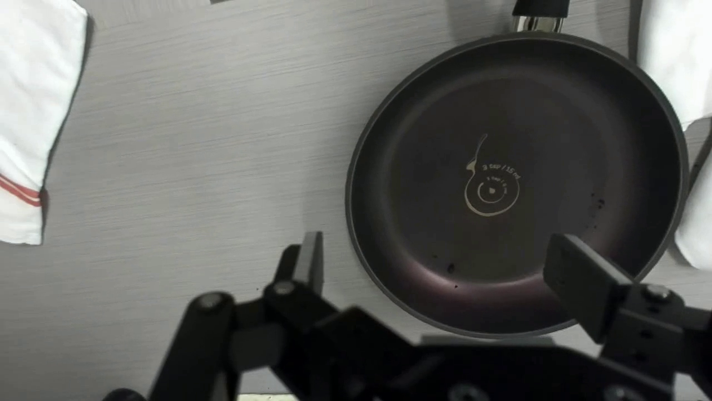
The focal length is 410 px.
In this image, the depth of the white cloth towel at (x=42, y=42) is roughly 44.0cm.
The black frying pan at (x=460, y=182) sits 45.0cm from the camera.
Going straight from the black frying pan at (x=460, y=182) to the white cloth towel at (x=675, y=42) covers 22.5cm.
